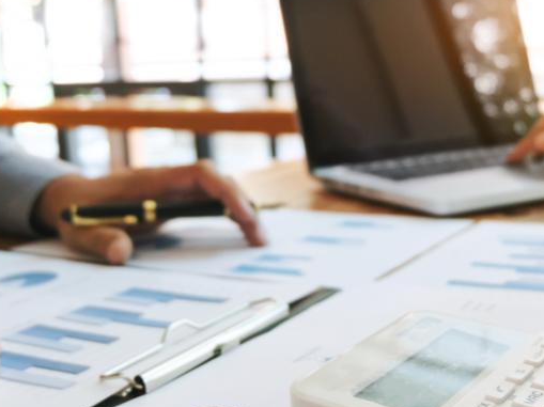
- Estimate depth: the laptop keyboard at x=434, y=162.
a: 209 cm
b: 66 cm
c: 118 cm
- c
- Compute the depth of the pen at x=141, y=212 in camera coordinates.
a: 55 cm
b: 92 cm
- b
